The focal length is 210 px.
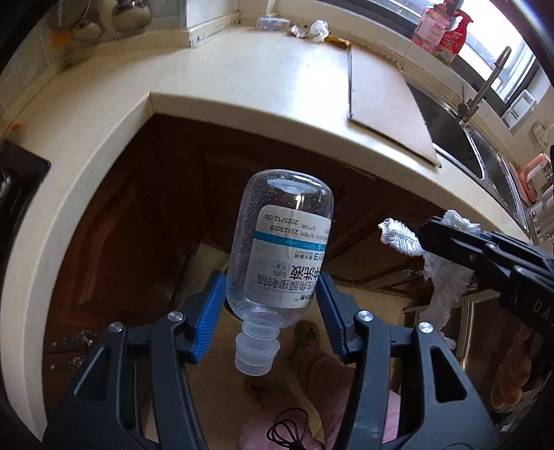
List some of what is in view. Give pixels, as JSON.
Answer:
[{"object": "clear bottle", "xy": [277, 249]}]

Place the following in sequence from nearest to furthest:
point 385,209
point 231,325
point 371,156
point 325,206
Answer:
1. point 325,206
2. point 371,156
3. point 385,209
4. point 231,325

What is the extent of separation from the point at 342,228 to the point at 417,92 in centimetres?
57.7

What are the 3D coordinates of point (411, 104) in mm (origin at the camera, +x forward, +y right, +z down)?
(326, 290, -242)

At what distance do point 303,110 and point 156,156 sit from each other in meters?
0.268

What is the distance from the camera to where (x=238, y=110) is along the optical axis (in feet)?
0.778

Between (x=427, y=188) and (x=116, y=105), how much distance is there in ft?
1.536

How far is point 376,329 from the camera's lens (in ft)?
0.213

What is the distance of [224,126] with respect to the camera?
0.869 feet

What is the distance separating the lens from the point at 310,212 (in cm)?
9.9

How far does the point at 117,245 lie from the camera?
30.5cm

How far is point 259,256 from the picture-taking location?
3.84 inches

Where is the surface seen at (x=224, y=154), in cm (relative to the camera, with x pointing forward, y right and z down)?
(32.4, -7.7, -10.5)

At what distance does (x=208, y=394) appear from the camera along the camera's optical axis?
675 millimetres

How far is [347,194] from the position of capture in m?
0.330

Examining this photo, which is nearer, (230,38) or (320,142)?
(320,142)

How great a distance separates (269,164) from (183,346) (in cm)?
28.9

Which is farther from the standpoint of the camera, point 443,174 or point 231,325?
point 231,325
